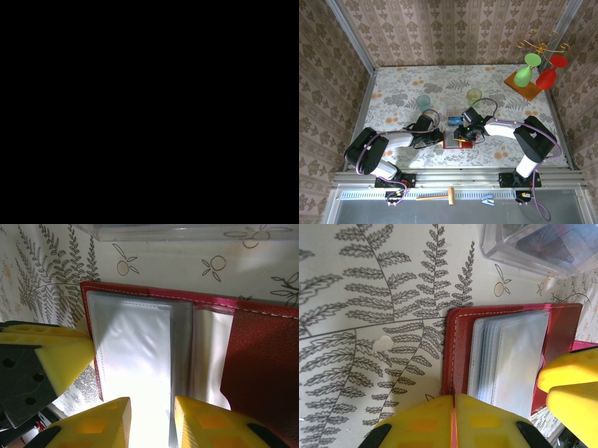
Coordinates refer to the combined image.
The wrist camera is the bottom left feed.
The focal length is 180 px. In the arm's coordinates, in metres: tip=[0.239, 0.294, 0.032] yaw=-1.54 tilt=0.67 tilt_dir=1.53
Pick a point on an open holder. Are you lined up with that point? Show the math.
Open holder: pixel (261, 350)
Where the gripper would land if it went straight down: (163, 395)
Offset right in the picture ≈ 0.039 m
Offset up in the picture ≈ 0.036 m
Picture right, in the arm's axes = (cos(yaw), sin(yaw)) = (cos(-1.54), sin(-1.54)) = (0.031, -1.000)
Picture up, in the arm's axes = (-sin(yaw), cos(yaw)) = (1.000, 0.031)
Move = offset right · picture right + offset up · picture up = 0.039 · (0.031, -1.000) + 0.036 · (1.000, 0.031) = (0.037, -0.038) m
New position = tip + move = (0.239, 0.294) + (0.037, -0.038) = (0.276, 0.256) m
Length of the move = √(0.037² + (-0.038)²) = 0.053 m
Lined up (within 0.02 m)? 0.053 ≥ 0.02, so no
